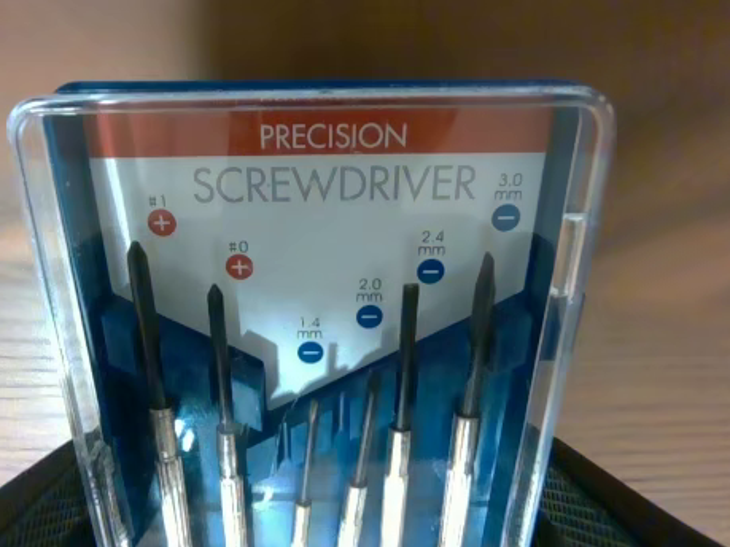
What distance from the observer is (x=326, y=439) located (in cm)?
7.5

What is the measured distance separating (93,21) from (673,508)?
18.3 cm

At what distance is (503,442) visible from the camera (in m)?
0.08

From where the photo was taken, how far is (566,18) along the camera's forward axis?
9.6cm

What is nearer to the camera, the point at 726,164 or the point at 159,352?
the point at 159,352

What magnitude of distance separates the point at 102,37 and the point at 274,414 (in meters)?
0.07

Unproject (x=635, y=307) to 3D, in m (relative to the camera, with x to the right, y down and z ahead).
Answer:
(0.060, 0.008, 0.122)

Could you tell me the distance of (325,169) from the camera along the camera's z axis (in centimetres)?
6.2

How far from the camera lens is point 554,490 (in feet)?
0.24

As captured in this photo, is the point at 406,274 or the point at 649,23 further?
the point at 649,23

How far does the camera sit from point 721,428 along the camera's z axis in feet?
0.45

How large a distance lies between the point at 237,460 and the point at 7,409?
0.296ft

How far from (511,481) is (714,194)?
2.90 inches

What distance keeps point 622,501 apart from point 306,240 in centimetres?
5.3

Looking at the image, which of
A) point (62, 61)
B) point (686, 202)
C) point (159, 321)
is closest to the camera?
point (159, 321)

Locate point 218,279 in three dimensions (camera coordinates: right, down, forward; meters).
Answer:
(-0.019, 0.001, 0.066)

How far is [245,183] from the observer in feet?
0.20

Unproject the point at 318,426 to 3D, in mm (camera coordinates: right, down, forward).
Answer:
(-7, 22, 75)

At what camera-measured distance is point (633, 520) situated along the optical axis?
0.217 feet

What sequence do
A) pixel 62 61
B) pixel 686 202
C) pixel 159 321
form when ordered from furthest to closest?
pixel 686 202
pixel 62 61
pixel 159 321

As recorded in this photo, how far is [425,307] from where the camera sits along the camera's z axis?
0.07 m

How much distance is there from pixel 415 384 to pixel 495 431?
0.02m

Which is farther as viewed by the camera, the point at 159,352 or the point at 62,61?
the point at 62,61
